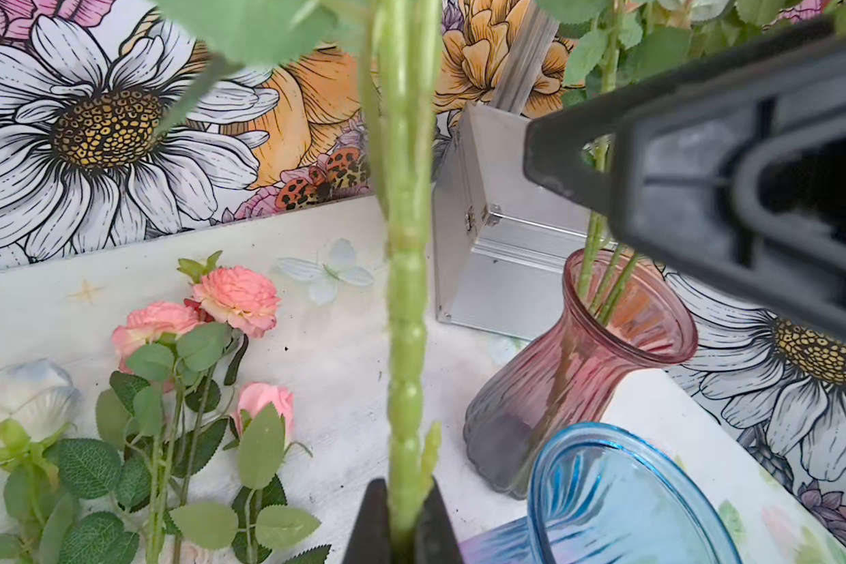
point-to-point distance the pink vase seen at <550, 391>–the pink rose seen at <236, 294> ... 281 mm
the pink rose seen at <236, 294> depth estimate ... 413 mm
range to the silver case ... 476 mm
the pink rose seen at <236, 294> length estimate ... 74 mm
viewer distance to the pink vase ... 373 mm
